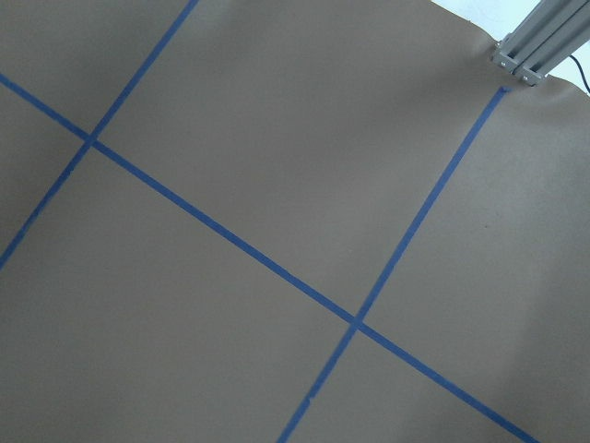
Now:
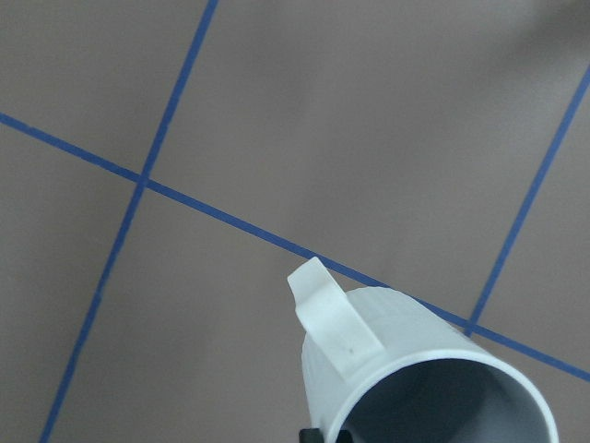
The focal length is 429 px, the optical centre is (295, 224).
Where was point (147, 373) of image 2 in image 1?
[45, 314]
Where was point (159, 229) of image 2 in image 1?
[92, 183]
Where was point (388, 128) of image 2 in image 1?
[306, 132]
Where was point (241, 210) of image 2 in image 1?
[167, 179]
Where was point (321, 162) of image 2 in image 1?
[244, 151]
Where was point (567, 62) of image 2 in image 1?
[463, 104]
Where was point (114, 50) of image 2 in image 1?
[95, 36]
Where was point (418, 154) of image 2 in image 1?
[329, 158]
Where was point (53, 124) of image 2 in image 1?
[29, 83]
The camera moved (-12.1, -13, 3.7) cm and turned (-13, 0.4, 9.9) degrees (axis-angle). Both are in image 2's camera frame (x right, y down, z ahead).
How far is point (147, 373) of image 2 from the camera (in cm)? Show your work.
In image 1: (45, 314)
Lens distortion: small
Corrected for the turn = (45, 314) rotated by (13, -0.4, -9.9) degrees = (59, 256)
Disparity in y = 256 - 373 = -117 px
Pixels from centre = 256 - 224 = 32 px
Depth = (focal length * move down - pixels from centre * move ahead) / disparity = (429 * (-13) - 32 * 3.7) / (-117) = (-5577 - 118.4) / (-117) = -5695.4 / (-117) = 48.7 cm
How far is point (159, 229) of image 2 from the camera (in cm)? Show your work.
In image 1: (92, 183)
Lens distortion: small
Corrected for the turn = (92, 183) rotated by (13, -0.4, -9.9) degrees = (67, 119)
Disparity in y = 119 - 229 = -110 px
Pixels from centre = 119 - 224 = -105 px
Depth = (focal length * move down - pixels from centre * move ahead) / disparity = (429 * (-13) - (-105) * 3.7) / (-110) = (-5577 - (-388.5)) / (-110) = -5188.5 / (-110) = 47.2 cm
